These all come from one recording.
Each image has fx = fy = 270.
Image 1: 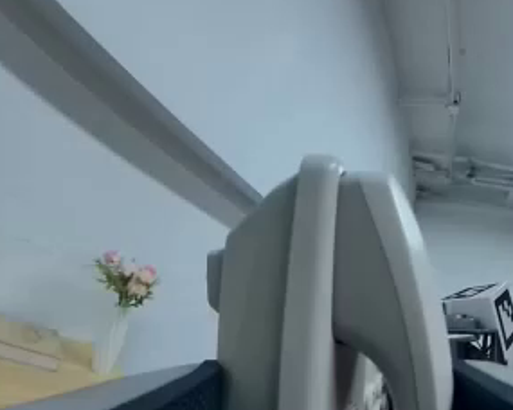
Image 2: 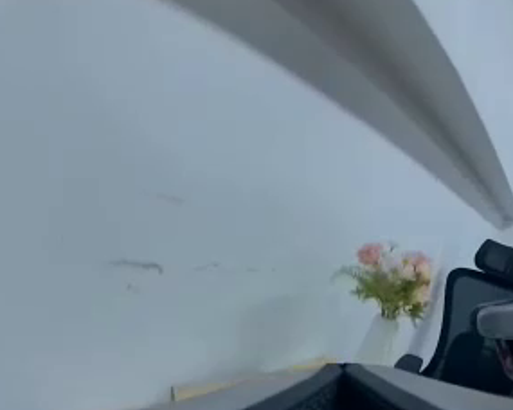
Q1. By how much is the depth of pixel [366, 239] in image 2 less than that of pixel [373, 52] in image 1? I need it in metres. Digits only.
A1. 0.97

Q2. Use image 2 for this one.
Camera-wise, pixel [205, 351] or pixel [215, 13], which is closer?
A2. pixel [215, 13]

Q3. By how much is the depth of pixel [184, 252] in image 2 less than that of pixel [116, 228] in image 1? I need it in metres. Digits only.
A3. 0.48

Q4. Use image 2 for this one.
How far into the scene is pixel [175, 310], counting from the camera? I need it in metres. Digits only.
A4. 0.42

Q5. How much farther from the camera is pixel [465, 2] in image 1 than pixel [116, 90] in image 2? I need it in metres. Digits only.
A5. 0.92

